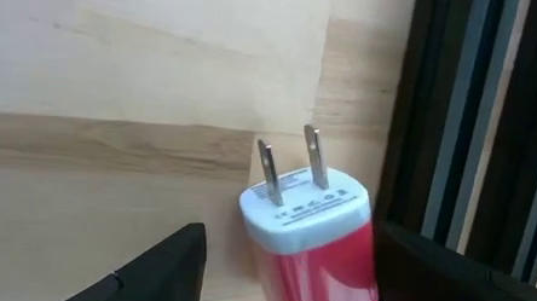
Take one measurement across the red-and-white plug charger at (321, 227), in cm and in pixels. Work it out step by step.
Physical span ≈ 3.0 cm
Endpoints: (254, 247), (370, 214)
Apparent span = √((370 − 254)² + (247 − 214)²) = 121 px
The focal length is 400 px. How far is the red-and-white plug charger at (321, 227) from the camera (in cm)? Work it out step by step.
Distance from the camera = focal length × physical span / apparent span = 400 × 3.0 / 121 = 9.9 cm
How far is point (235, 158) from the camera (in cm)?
10.8
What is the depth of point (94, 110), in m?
0.090
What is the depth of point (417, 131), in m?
0.118
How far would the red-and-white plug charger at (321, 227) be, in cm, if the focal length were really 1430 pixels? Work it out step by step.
Distance from the camera = focal length × physical span / apparent span = 1430 × 3.0 / 121 = 35.5 cm
